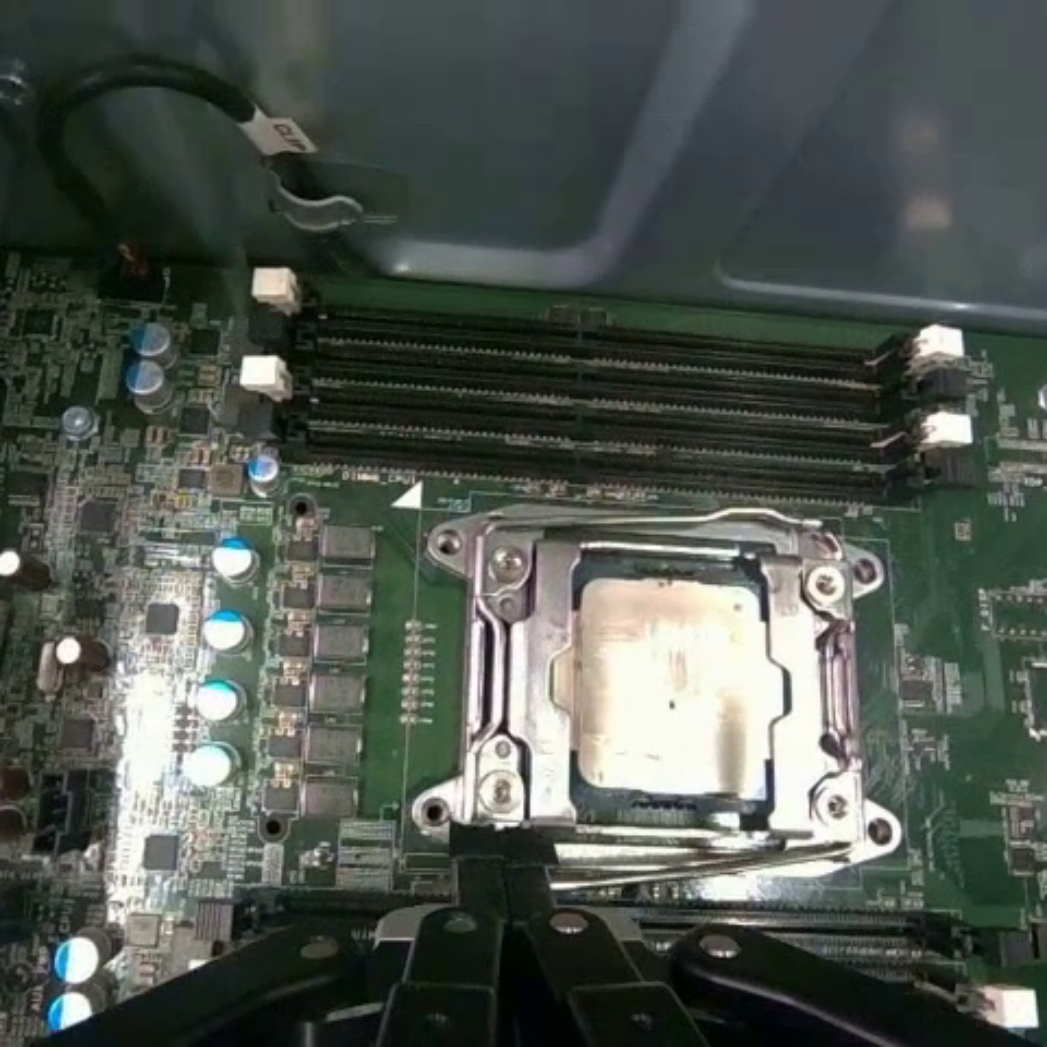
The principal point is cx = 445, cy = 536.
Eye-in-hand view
Q: Please state where the socket is relative to the camera as three numbers (x, y, z) in cm, using axes x right, y up, z backward.
A: (1.2, -2.5, -18.2)
Q: Give the cpu's coordinates in the camera frame, in cm, with axes x right, y up, z backward.
A: (4.6, -3.0, -17.9)
